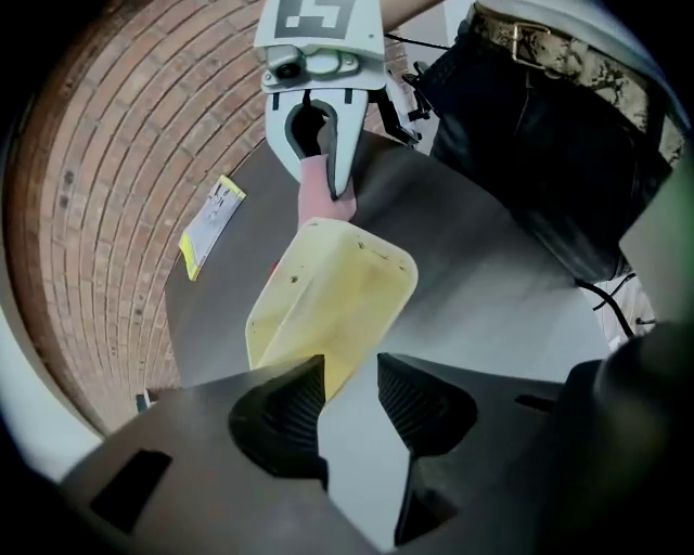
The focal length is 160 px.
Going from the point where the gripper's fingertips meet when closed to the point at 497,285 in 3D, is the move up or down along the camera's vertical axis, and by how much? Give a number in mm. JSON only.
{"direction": "up", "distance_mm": 42}

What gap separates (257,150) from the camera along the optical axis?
374 mm

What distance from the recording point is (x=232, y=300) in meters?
0.269

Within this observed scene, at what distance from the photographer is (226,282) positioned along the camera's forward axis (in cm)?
28.7

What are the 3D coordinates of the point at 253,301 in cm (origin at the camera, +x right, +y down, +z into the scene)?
(-16.0, 4.5, 24.9)

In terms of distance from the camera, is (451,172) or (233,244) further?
(233,244)

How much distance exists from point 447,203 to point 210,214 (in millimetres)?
540

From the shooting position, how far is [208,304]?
0.981 feet

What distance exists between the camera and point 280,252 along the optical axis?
249 millimetres

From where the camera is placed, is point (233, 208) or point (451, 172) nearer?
point (451, 172)

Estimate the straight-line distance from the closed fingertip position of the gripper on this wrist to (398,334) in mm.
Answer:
77

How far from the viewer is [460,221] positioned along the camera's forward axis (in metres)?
0.169

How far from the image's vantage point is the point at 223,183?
361mm

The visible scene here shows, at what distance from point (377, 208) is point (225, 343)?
0.359m

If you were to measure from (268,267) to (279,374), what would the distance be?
8.72 inches

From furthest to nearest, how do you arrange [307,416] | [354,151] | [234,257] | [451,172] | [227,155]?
[227,155] → [234,257] → [451,172] → [354,151] → [307,416]

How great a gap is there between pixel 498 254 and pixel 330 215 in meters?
0.195

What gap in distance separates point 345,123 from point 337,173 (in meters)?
0.045

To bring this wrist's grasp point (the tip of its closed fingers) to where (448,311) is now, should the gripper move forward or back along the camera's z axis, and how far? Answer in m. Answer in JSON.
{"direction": "forward", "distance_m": 0.047}

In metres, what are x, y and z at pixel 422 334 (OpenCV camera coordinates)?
(0.079, 0.064, 0.162)

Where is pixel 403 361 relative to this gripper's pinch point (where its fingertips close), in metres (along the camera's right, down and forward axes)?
(0.020, -0.010, -0.035)

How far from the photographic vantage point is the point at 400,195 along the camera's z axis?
200 millimetres

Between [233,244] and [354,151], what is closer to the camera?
[354,151]

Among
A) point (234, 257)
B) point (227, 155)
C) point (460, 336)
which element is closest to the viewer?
point (460, 336)

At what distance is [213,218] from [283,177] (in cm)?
23.6

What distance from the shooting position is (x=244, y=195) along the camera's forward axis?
0.322 meters

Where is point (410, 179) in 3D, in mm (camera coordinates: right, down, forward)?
(85, -133, 200)
